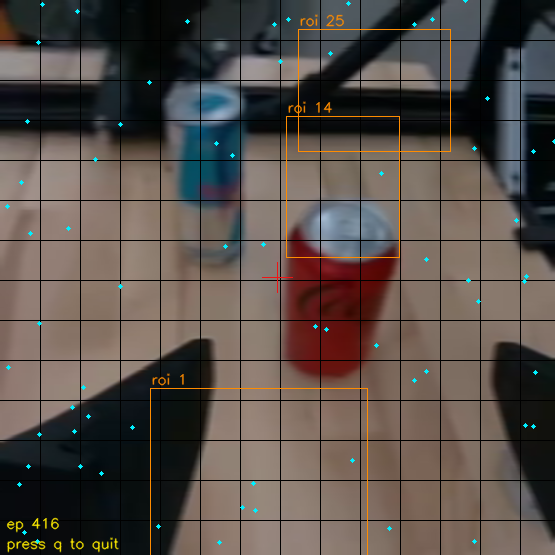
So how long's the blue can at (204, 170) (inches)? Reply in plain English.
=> Roughly 5.4 inches at its longest.
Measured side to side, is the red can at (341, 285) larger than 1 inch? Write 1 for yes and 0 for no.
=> 1
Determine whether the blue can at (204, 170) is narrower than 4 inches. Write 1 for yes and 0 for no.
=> 1
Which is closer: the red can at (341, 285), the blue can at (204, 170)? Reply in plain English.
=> The red can is nearer the lens.
